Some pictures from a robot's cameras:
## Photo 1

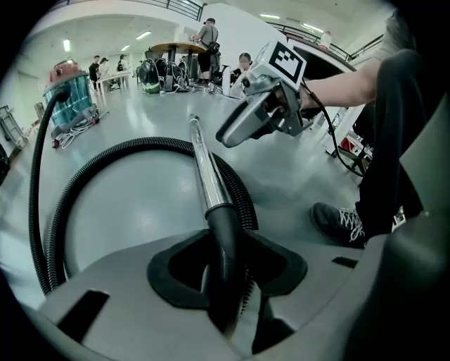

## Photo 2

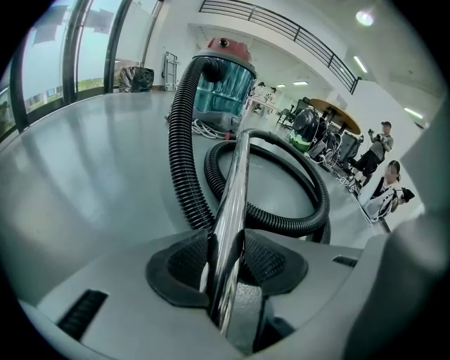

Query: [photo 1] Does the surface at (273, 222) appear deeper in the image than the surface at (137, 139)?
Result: No.
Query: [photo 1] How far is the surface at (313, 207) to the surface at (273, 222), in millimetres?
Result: A straight line from the surface at (313, 207) to the surface at (273, 222) would be 149 mm long.
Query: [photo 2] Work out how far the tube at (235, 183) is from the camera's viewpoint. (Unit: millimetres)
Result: Measured from the camera, the tube at (235, 183) is 134 mm away.
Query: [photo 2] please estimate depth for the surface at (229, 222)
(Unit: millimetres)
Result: The range from the camera to the surface at (229, 222) is 107 mm.
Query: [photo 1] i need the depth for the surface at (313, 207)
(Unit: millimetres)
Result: The camera sees the surface at (313, 207) at a depth of 248 mm.
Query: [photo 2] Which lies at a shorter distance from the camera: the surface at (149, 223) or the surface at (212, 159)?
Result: The surface at (149, 223) and the surface at (212, 159) differ in depth, and the closer of them is the surface at (149, 223).
